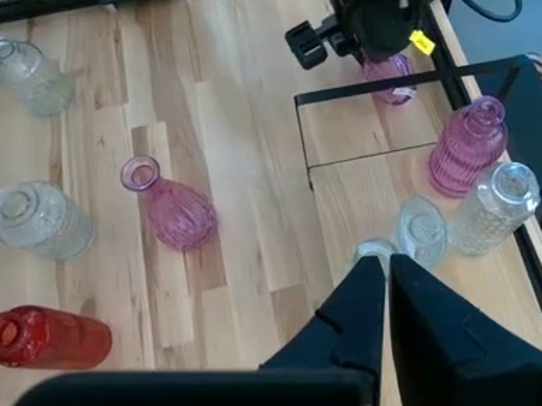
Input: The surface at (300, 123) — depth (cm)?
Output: 58.4 centimetres
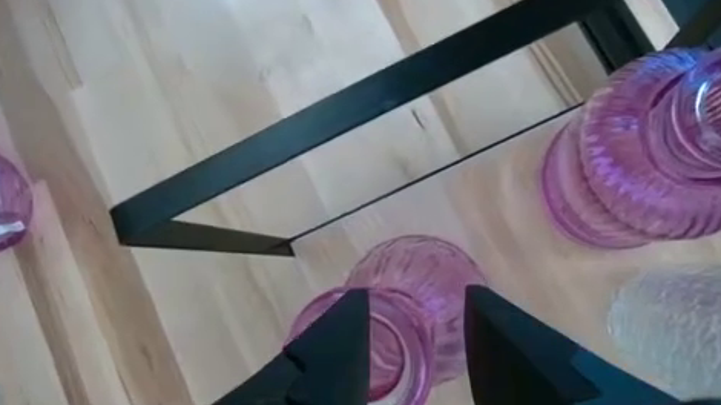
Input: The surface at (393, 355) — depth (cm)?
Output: 10.8 centimetres
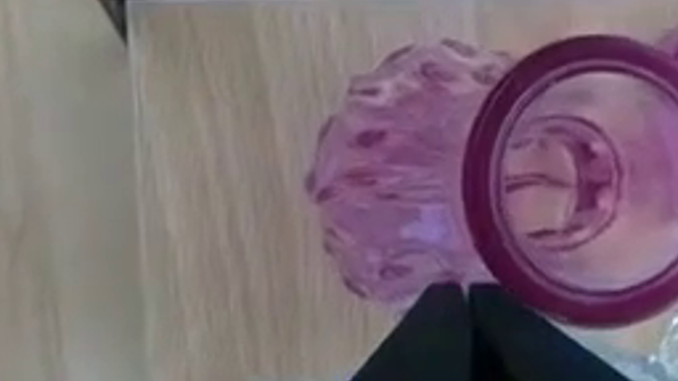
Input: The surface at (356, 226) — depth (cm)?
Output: 16.2 centimetres
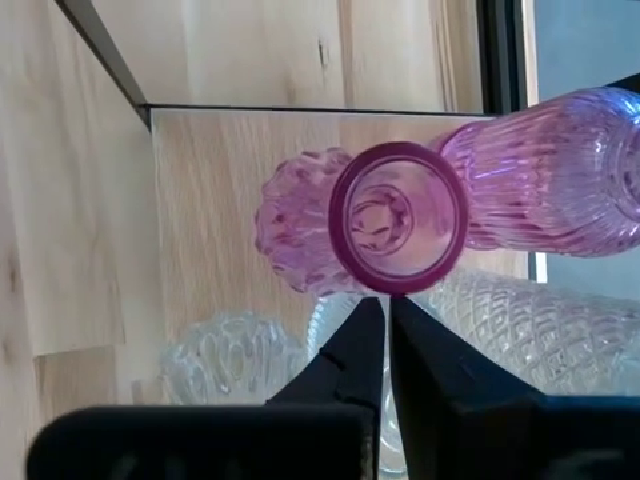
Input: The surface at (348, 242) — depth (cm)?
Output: 10.1 centimetres
